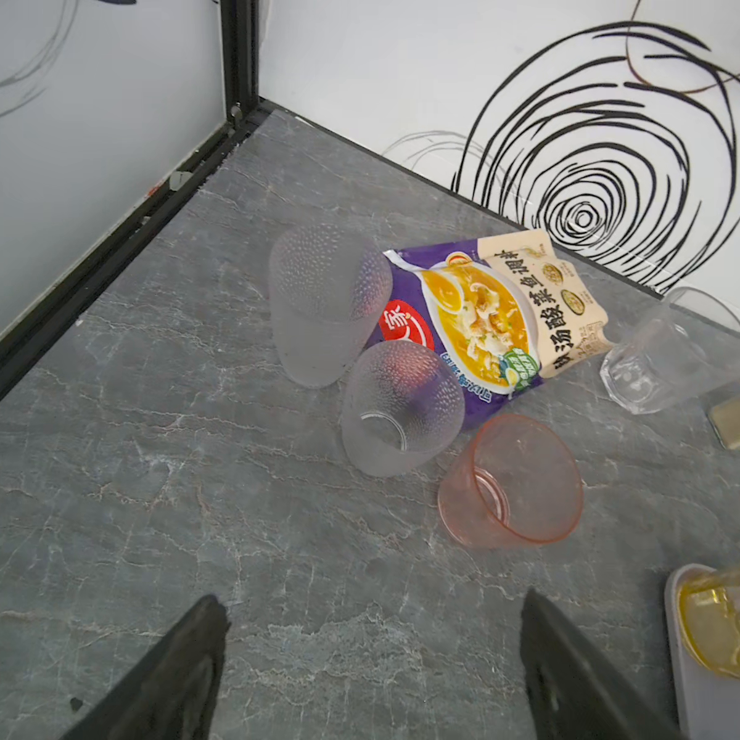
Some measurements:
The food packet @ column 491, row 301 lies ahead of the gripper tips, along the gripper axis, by 12.2 inches.
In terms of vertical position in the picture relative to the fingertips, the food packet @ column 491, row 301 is further up.
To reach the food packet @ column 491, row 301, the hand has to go right.
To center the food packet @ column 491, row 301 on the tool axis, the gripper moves 4.4 inches right and 1.1 inches down.
